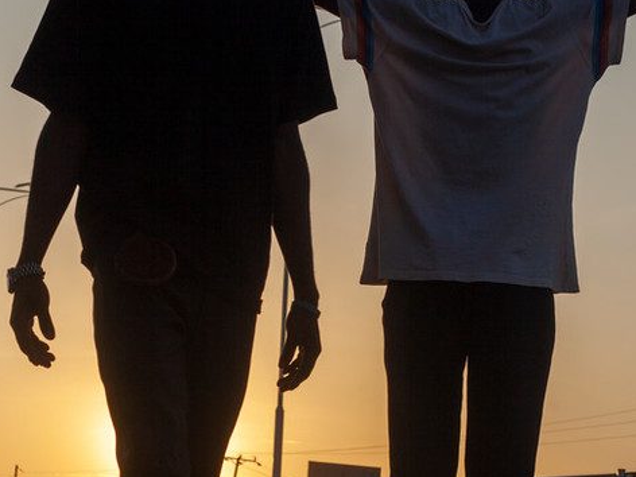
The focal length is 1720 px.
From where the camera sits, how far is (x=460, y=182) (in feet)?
14.1

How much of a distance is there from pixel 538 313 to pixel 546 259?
0.13m

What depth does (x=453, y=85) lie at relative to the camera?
14.3ft

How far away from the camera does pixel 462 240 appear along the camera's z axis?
4190 millimetres

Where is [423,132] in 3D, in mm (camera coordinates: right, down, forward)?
(268, -268, 4360)

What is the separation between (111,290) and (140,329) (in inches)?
5.4

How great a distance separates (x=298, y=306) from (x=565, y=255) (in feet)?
2.21

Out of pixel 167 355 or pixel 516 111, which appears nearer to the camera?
pixel 167 355

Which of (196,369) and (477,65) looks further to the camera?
(477,65)

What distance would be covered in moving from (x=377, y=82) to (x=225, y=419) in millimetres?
1129

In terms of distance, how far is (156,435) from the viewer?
3507 millimetres

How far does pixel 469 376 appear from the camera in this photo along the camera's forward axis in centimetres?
420

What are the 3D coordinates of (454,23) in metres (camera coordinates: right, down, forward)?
(0.35, -0.55, 4.41)

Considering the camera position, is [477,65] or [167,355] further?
[477,65]

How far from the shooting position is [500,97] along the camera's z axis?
4339 millimetres

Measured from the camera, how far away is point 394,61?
4.46 metres

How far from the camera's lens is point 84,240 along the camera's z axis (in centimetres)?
383

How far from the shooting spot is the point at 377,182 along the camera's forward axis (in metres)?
4.44

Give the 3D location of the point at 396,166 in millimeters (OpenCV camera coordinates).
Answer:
(199, -182, 4357)

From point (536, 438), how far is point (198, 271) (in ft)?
3.39

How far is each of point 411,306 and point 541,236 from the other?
0.36m
